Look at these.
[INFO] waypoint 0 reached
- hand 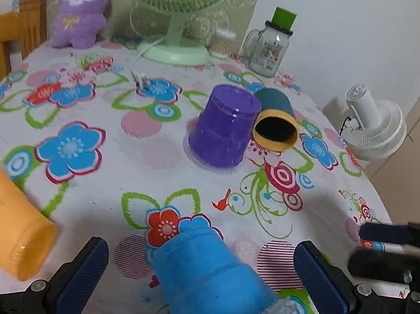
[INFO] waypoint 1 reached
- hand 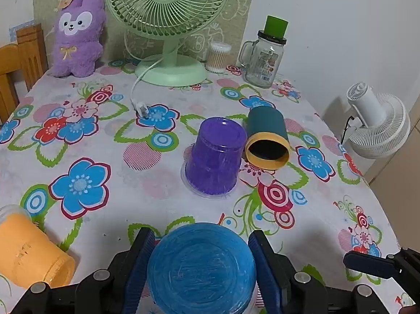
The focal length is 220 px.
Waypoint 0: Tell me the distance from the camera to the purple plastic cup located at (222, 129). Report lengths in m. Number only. 0.22
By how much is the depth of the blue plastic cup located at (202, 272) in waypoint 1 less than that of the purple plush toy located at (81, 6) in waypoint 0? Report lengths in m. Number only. 0.23
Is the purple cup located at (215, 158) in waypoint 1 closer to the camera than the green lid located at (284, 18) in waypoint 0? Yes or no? yes
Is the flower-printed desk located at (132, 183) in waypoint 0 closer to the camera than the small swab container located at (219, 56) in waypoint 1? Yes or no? yes
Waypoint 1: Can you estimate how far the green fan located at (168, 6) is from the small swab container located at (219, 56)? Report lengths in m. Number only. 0.24
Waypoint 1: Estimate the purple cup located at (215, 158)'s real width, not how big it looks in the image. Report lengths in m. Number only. 0.06
